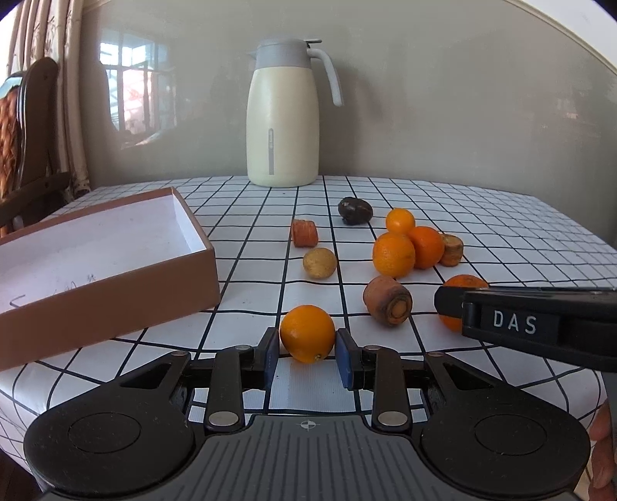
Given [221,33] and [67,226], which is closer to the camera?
[67,226]

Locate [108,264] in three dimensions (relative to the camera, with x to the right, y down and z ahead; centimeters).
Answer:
(-20.8, -0.1, 24.9)

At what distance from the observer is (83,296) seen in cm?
14.2

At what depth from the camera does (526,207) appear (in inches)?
18.84

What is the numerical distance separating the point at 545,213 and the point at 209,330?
2.156ft

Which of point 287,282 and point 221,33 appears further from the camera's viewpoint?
point 221,33

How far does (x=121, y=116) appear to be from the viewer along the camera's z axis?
0.532 meters

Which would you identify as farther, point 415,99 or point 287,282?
point 415,99

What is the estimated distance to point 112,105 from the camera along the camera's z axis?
1.683ft

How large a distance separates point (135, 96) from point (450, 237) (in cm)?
72.0

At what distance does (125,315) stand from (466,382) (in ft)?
0.643

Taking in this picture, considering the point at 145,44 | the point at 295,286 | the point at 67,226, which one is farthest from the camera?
the point at 145,44

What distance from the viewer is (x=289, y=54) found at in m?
0.383

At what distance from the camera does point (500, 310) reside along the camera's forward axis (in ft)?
0.298

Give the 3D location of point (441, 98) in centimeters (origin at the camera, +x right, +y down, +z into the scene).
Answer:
(29.9, -37.5, 51.3)

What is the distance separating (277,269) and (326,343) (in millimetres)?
124

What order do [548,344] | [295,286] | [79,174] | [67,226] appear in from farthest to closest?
[79,174], [67,226], [295,286], [548,344]

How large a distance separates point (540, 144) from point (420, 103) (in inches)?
14.99

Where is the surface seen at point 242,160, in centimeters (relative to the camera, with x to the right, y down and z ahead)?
(-14.4, -23.3, 59.6)

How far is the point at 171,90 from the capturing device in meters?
0.512

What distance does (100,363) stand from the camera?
0.145 m

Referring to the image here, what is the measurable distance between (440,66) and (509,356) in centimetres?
62.0

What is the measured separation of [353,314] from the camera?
0.202 m
